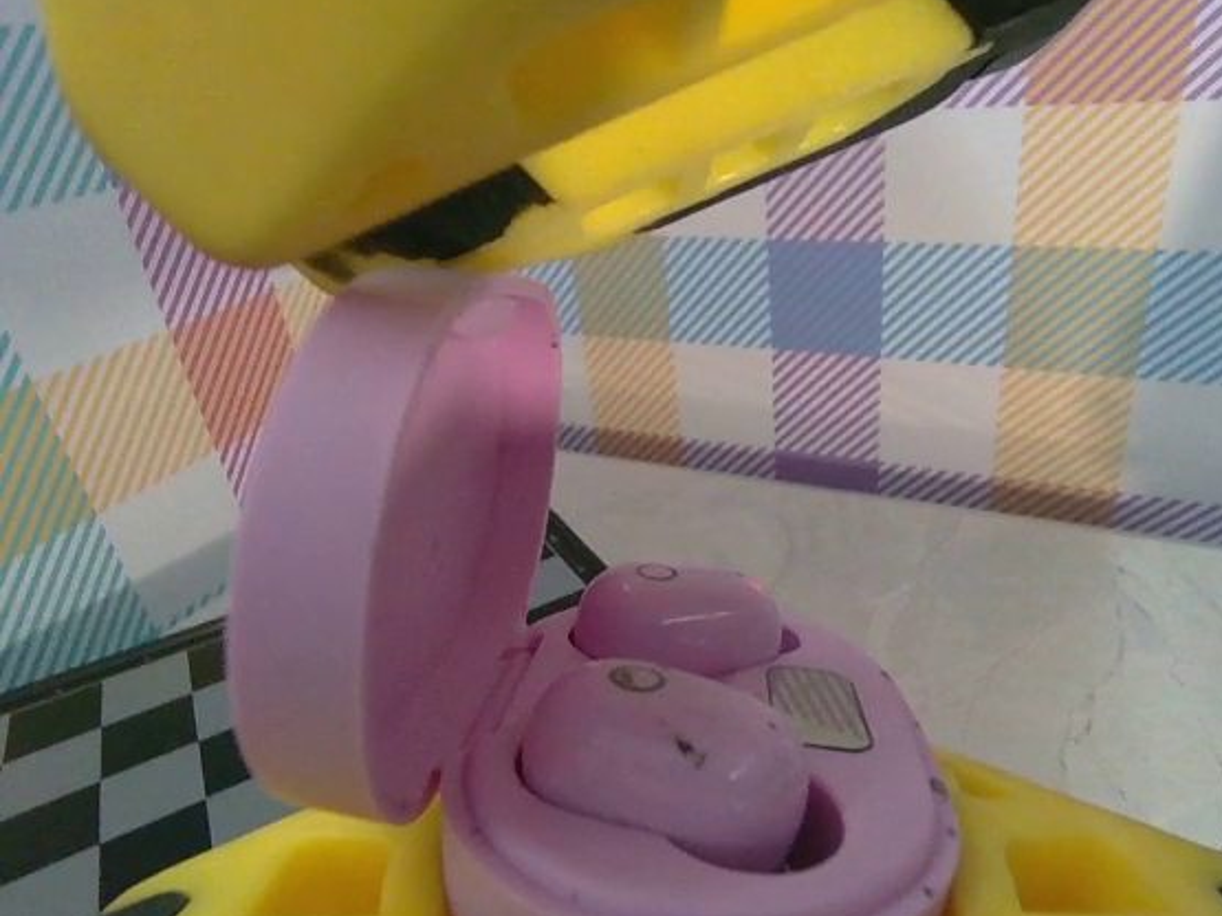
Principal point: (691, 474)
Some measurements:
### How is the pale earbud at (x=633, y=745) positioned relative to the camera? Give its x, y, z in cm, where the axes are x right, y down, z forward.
(-0.4, 1.9, 6.0)

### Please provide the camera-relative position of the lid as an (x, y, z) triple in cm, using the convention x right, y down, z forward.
(-1.9, 0.8, 4.9)

